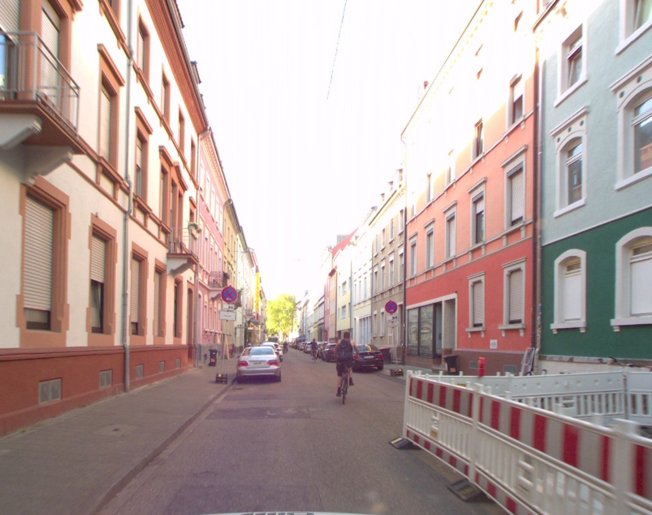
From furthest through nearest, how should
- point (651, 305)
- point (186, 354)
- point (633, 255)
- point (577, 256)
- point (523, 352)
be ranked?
point (186, 354) > point (523, 352) > point (577, 256) > point (633, 255) > point (651, 305)

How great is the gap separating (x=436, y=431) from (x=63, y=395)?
6516mm

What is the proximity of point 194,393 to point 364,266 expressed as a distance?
32351 mm

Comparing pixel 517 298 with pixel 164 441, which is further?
pixel 517 298

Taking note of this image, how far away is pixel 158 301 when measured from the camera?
15.5m

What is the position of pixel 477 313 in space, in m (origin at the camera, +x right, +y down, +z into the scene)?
(5.93, 2.32, 19.23)

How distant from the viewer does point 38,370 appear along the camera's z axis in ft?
22.2

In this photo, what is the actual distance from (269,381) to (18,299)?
11.6 m

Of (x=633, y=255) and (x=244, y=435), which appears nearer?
(x=244, y=435)

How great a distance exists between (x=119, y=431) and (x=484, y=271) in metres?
15.2

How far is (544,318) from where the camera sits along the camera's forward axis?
47.3ft

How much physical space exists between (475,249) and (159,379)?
43.7 feet

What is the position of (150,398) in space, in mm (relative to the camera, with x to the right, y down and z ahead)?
(-4176, 3233, 9990)

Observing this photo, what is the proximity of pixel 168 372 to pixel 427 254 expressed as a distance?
15.4m

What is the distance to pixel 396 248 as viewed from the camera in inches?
1255

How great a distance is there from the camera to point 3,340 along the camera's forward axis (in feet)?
19.7

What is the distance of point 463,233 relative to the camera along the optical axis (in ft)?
68.8

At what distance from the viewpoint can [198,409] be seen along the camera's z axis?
9.04 metres

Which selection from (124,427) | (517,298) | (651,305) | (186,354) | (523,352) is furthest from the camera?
(186,354)

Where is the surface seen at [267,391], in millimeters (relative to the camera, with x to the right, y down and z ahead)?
(-1853, 4080, 13593)

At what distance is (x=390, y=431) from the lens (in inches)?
297

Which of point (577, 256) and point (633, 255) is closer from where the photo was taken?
point (633, 255)

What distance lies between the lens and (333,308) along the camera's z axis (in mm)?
64679
